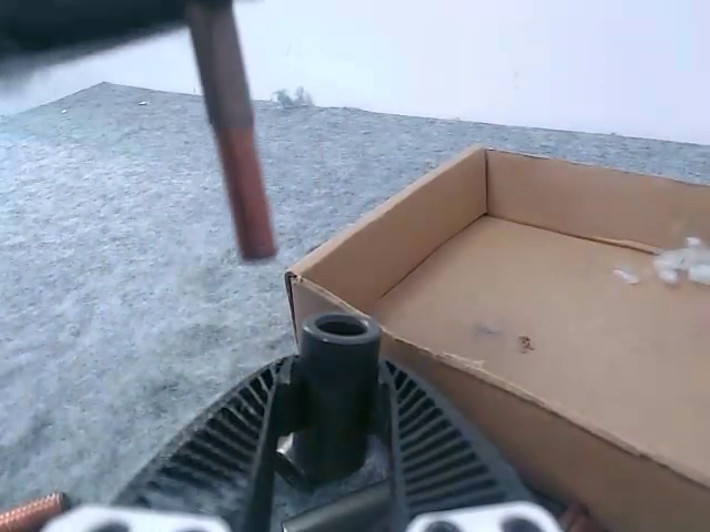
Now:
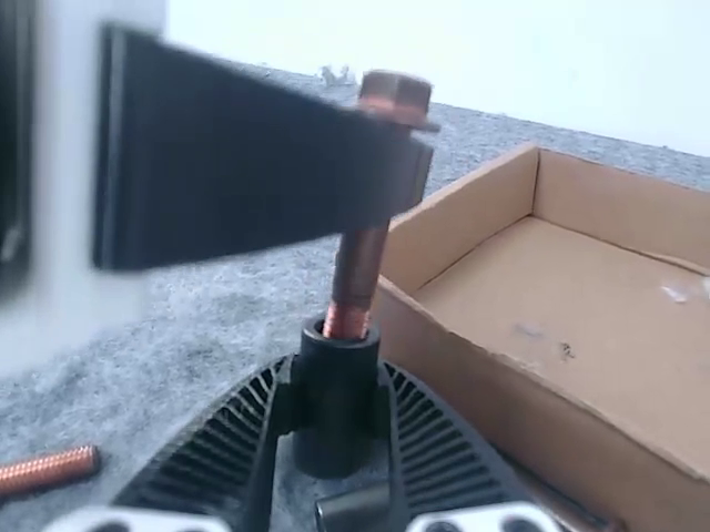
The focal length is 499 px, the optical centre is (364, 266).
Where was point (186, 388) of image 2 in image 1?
[153, 424]
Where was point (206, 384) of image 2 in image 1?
[173, 417]
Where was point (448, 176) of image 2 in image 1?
[407, 185]
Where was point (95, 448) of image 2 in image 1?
[63, 495]
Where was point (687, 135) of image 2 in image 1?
[633, 120]
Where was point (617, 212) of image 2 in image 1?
[567, 202]
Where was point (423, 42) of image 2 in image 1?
[371, 57]
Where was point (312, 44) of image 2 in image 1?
[264, 70]
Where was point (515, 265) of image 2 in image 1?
[474, 265]
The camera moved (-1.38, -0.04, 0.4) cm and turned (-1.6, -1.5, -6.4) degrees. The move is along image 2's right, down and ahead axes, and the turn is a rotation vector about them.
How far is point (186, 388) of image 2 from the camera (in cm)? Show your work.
Same point in image 1: (153, 424)
Lens distortion: small
Without the rotation = (153, 424) rotated by (1.6, 1.5, 6.4) degrees = (155, 384)
Parallax in x = 155 − 186 = -31 px
Pixels from centre = 155 − 364 = -209 px
Depth = (focal length × move right − pixels from centre × move ahead) / parallax = (499 × (-1.38) − (-209) × 0.4) / (-31) = (-688.62 − (-83.6)) / (-31) = -605.02 / (-31) = 19.5 cm
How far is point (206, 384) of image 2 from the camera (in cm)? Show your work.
Same point in image 1: (173, 417)
Lens distortion: small
Without the rotation = (173, 417) rotated by (1.6, 1.5, 6.4) degrees = (175, 379)
Parallax in x = 175 − 206 = -31 px
Pixels from centre = 175 − 364 = -189 px
Depth = (focal length × move right − pixels from centre × move ahead) / parallax = (499 × (-1.38) − (-189) × 0.4) / (-31) = (-688.62 − (-75.6)) / (-31) = -613.02 / (-31) = 19.8 cm
